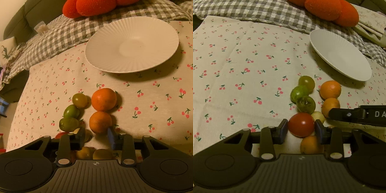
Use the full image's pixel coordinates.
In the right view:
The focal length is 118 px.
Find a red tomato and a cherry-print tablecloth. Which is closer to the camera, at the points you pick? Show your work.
Red tomato: pixel (301, 124), depth ≈ 14.5 cm
Cherry-print tablecloth: pixel (240, 70), depth ≈ 19.5 cm
Comparison: 14.5 < 19.5
Closer to the camera: red tomato
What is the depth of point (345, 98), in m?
0.25
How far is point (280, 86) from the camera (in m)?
0.21
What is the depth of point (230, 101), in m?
0.16
